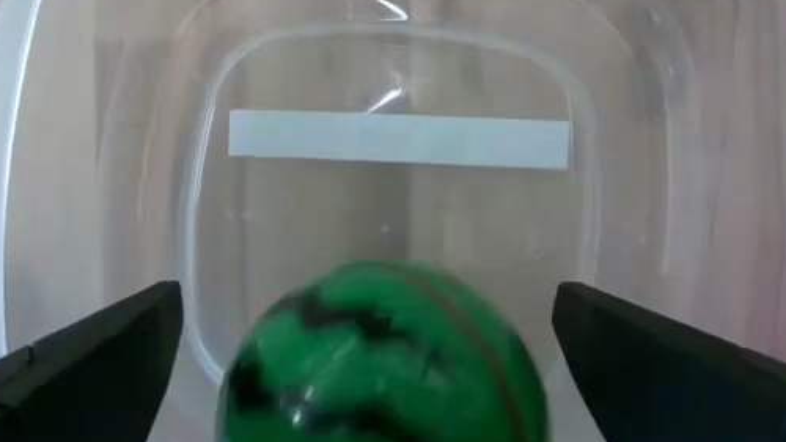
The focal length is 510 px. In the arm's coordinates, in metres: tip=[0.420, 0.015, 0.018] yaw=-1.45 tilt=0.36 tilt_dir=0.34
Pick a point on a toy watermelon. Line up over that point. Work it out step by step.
Toy watermelon: at (384, 401)
Going straight down, the gripper lands at: (381, 308)
Offset right in the picture ≈ 0.000 m
Offset up in the picture ≈ -0.013 m
Picture right, in the arm's axes = (cos(yaw), sin(yaw)) = (cos(-1.45), sin(-1.45)) = (0.121, -0.993)
Picture up, in the arm's axes = (-sin(yaw), cos(yaw)) = (0.993, 0.121)
Move = offset right * picture right + offset up * picture up = 0.000 * (0.121, -0.993) + (-0.013) * (0.993, 0.121) = (-0.013, -0.002) m
New position = tip + move = (0.420, 0.015) + (-0.013, -0.002) = (0.407, 0.013) m
Length of the move = sqrt((-0.013)^2 + (-0.002)^2) = 0.013 m
Already lined up (within 0.02 m)? 0.013 < 0.02, so yes
